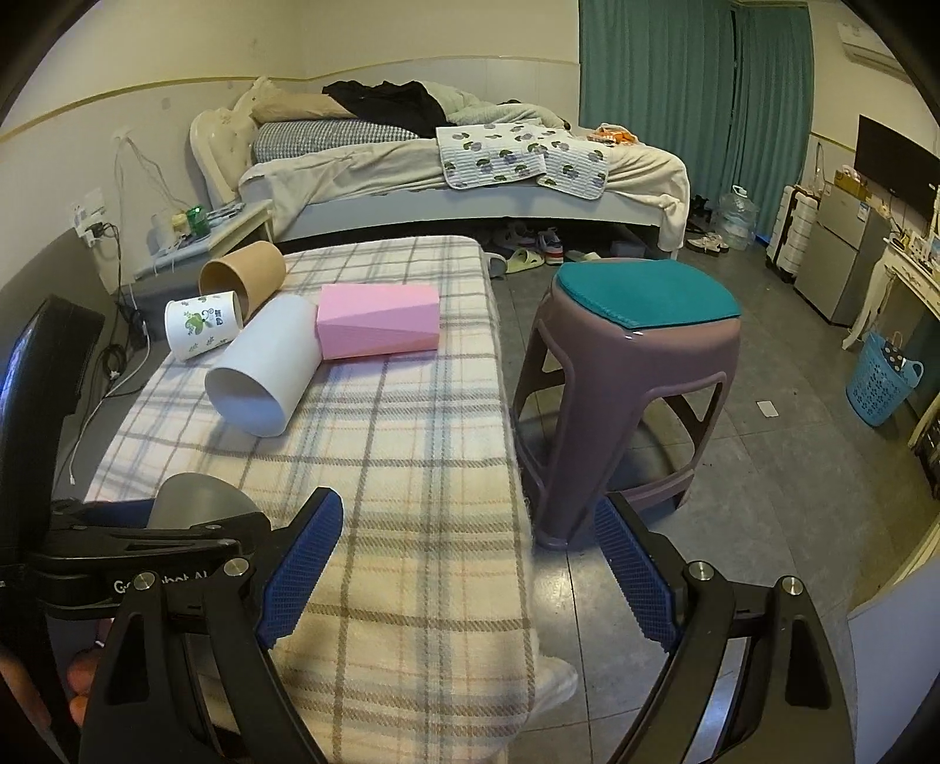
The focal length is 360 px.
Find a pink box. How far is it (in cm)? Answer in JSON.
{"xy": [360, 319], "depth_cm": 26.4}
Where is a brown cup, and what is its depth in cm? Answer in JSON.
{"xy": [252, 271], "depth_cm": 34.0}
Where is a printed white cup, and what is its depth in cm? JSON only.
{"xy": [207, 322], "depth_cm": 29.7}
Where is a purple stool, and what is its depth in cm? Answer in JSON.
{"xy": [615, 369], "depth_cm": 43.4}
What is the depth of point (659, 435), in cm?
85.4
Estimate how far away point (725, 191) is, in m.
2.44
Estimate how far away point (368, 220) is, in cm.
129.9
